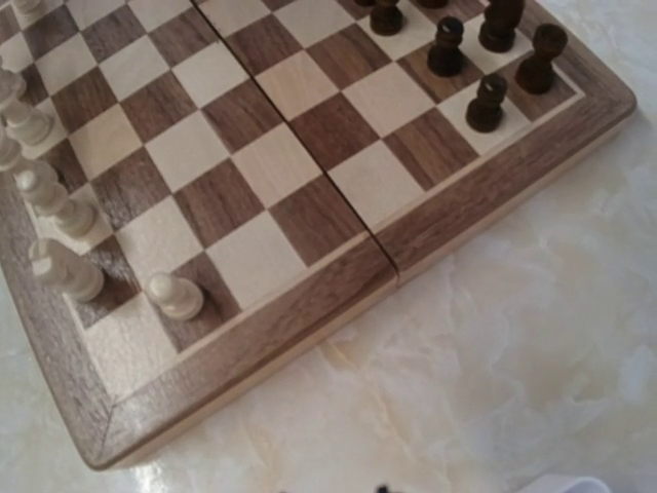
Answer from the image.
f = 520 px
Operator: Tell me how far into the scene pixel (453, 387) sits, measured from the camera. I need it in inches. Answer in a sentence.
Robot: Pixel (453, 387) sits 8.1 in from the camera.
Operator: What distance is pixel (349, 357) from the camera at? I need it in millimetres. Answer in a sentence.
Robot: Pixel (349, 357) has a depth from the camera of 215 mm.
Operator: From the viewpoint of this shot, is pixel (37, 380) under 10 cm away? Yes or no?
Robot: No.
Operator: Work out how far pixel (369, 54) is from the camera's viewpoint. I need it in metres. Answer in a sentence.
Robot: Measured from the camera, pixel (369, 54) is 0.234 m away.
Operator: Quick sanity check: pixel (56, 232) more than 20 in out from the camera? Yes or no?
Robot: No.
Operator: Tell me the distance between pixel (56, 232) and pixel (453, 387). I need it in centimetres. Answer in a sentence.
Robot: The actual distance between pixel (56, 232) and pixel (453, 387) is close to 18.3 cm.
